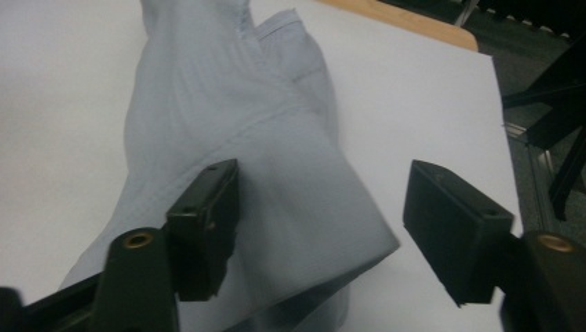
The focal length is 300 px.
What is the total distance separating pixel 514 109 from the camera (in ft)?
4.480

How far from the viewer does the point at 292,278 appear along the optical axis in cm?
9.3

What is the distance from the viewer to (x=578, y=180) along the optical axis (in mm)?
1197

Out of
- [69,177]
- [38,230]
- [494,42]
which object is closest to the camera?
[38,230]

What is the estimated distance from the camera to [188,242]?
0.215 feet

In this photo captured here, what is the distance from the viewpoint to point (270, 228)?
0.098 meters

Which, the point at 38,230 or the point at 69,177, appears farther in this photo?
the point at 69,177

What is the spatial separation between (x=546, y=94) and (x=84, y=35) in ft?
4.604

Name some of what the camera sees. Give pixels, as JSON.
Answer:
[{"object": "garment", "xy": [208, 89]}]

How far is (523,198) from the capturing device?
44.08 inches

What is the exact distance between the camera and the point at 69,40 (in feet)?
0.887

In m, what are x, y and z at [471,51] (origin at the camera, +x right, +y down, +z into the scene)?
(0.224, -0.142, 0.373)

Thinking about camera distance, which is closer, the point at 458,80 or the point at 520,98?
the point at 458,80

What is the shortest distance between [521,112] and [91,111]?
65.70 inches

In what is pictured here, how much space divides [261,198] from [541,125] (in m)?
1.501

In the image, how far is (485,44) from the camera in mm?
1648

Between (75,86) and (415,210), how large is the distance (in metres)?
0.274

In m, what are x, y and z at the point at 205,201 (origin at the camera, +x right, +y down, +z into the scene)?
(-0.020, 0.008, 0.071)
